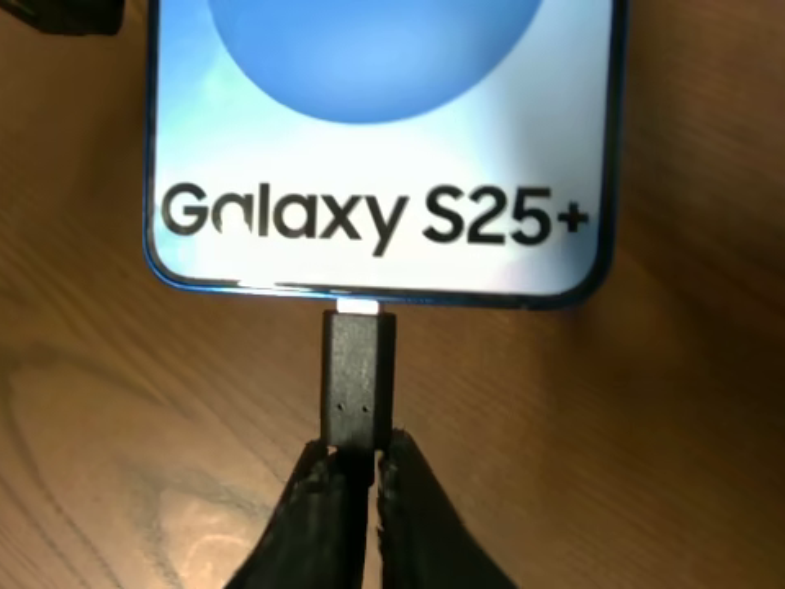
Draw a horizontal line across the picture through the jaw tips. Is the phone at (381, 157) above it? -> yes
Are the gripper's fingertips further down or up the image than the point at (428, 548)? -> up
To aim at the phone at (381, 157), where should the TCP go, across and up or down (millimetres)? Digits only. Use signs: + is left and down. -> [-5, -57]
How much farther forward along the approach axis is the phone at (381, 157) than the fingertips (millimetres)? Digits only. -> 5
